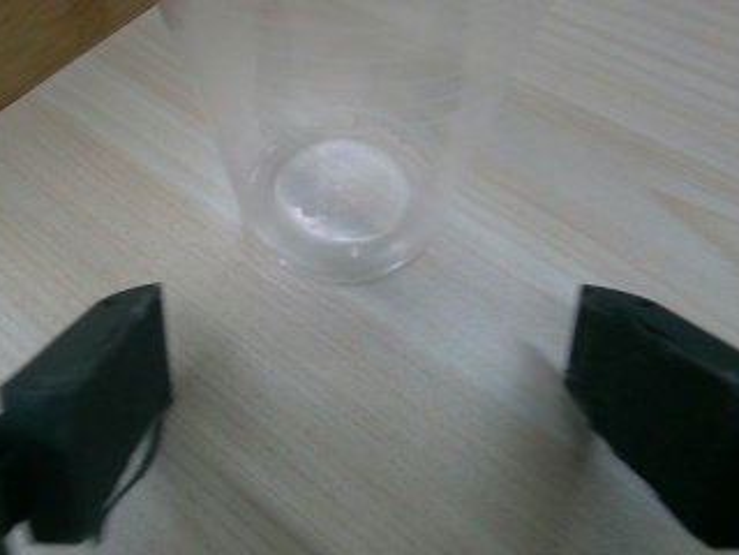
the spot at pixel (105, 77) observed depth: 5.5in.
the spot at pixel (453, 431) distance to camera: 3.9in.
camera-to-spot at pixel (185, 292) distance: 4.3in.
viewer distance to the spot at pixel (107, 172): 4.9in.
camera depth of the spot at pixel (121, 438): 2.6in.
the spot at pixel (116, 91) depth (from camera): 5.4in.
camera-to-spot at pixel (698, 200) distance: 5.2in.
